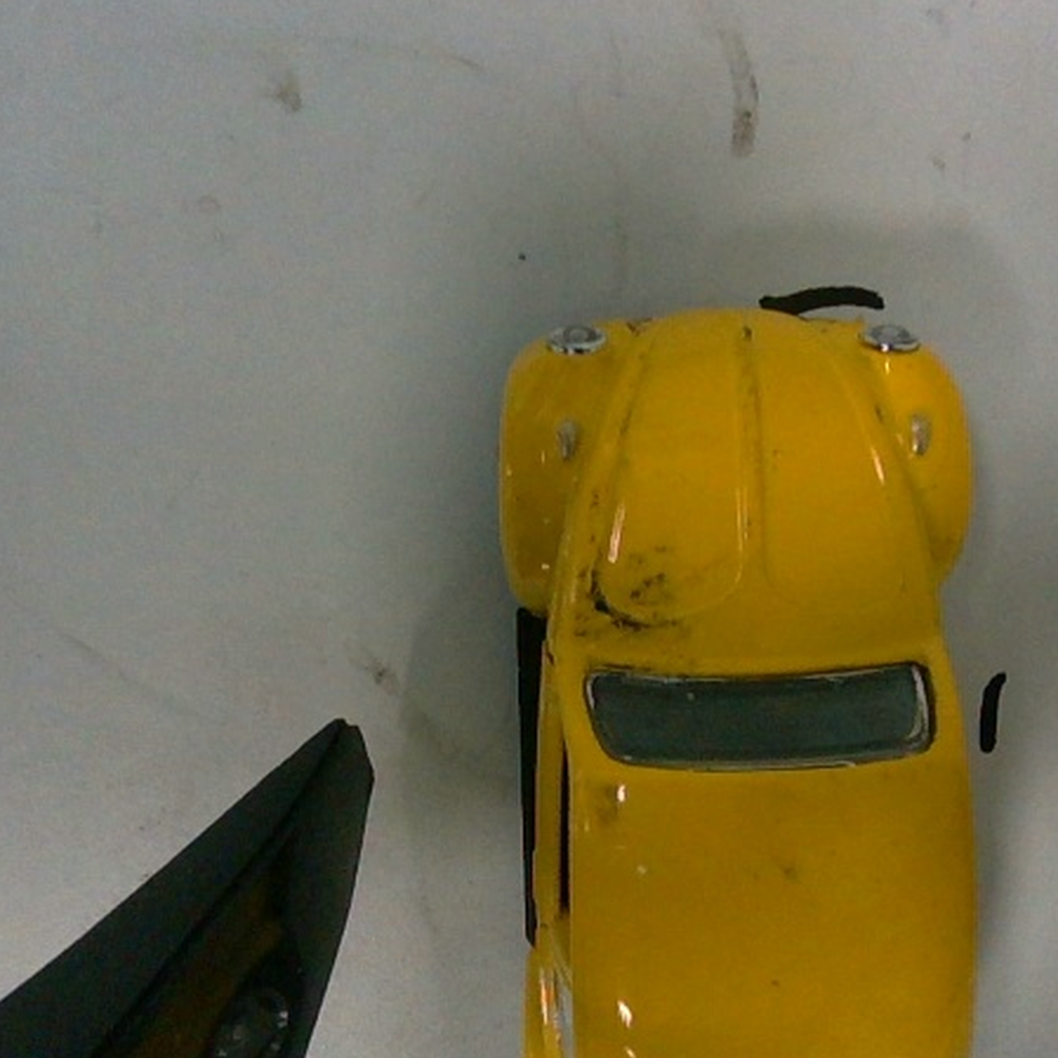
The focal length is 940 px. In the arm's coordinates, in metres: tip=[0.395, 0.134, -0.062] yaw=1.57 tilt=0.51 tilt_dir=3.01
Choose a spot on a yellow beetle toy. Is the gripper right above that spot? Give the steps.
Yellow beetle toy: at (741, 651)
Spot straight below the gripper: (703, 728)
Gap right in the image ≈ 0.001 m
Gap up in the image ≈ 0.011 m
Image right, in the arm's axes = (cos(yaw), sin(yaw)) = (cos(1.57), sin(1.57)) = (0.001, 1.000)
Image up, in the arm's axes = (-sin(yaw), cos(yaw)) = (-1.000, 0.001)
Move = gap right × image right + gap up × image up = 0.001 × (0.001, 1.000) + 0.011 × (-1.000, 0.001) = (-0.011, 0.001) m
New position = tip + move = (0.395, 0.134) + (-0.011, 0.001) = (0.384, 0.135) m
Length of the move = √((-0.011)² + 0.001²) = 0.011 m
Lined up (within 0.02 m)? 0.011 < 0.02, so yes
